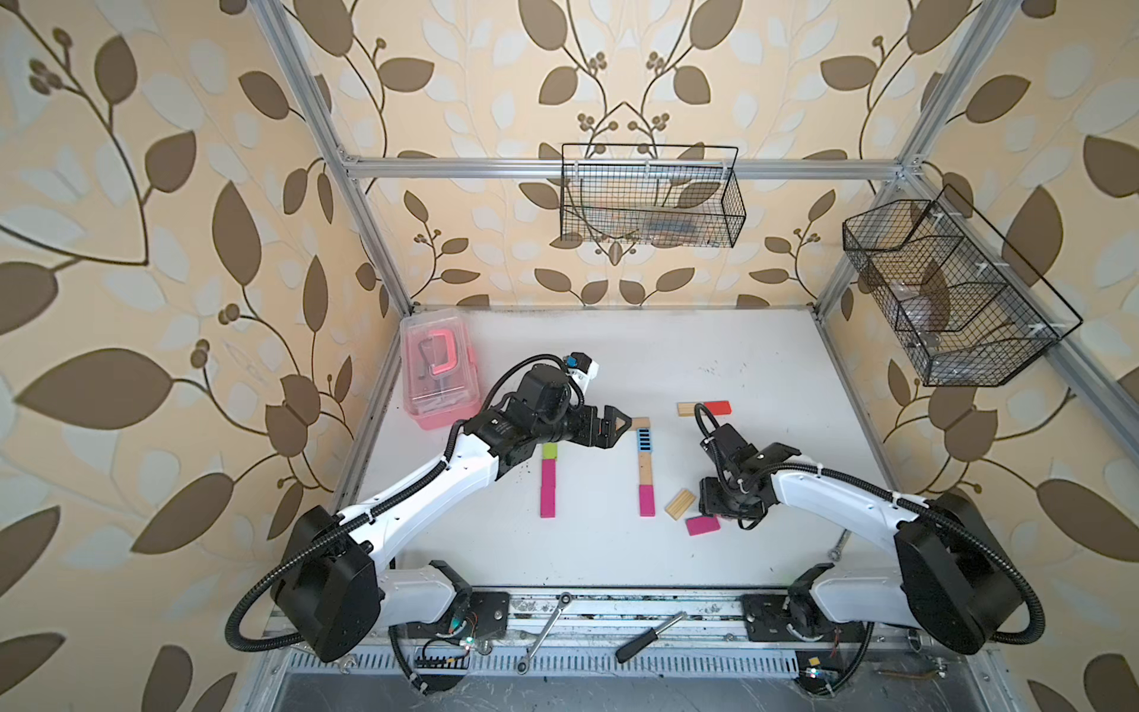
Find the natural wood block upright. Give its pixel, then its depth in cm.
(645, 458), 93.5 cm
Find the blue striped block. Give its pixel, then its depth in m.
(645, 439), 0.956 m
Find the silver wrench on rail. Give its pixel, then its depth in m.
(522, 666), 0.702 m
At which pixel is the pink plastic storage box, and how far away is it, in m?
(441, 382), 0.969 m
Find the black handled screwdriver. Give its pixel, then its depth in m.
(638, 643), 0.721 m
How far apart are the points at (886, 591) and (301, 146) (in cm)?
121.0
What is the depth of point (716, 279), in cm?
118.9
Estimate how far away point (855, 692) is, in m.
0.687
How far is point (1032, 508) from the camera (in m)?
0.669
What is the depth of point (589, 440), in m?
0.685
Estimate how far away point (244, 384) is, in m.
0.704
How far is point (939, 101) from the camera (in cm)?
81.6
